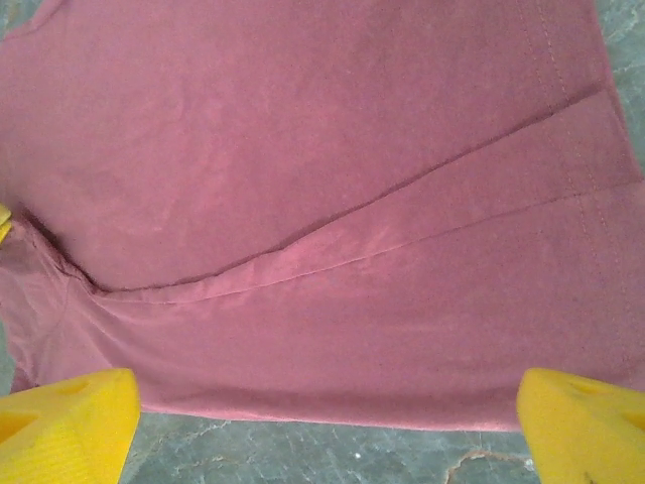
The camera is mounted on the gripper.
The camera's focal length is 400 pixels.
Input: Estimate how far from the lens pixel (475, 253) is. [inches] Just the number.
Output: 6.9
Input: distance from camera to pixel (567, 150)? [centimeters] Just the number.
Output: 14.7
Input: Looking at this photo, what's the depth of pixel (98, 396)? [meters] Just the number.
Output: 0.078
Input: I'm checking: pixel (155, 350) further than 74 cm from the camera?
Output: no
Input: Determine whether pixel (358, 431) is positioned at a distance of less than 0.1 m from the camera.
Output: no
